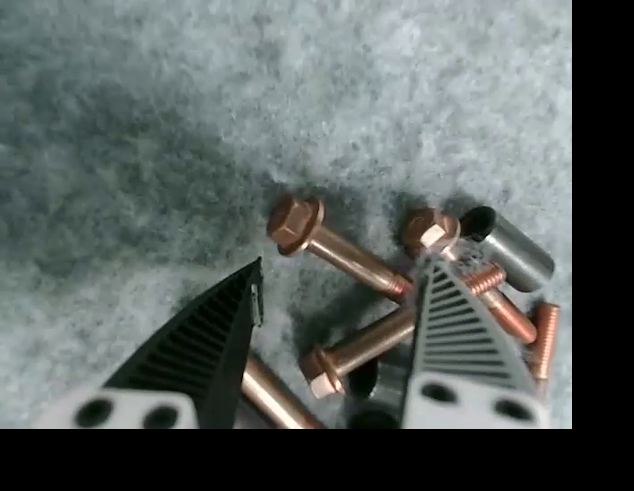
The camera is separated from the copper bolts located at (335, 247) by 12.4 cm.
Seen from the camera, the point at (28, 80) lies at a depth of 10.8 cm.
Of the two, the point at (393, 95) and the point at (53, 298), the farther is the point at (393, 95).
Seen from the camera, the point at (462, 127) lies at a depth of 14.2 cm.
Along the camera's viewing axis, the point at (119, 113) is 11.4 cm out.
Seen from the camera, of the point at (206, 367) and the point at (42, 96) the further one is the point at (42, 96).
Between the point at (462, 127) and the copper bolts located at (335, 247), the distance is 6.5 cm.
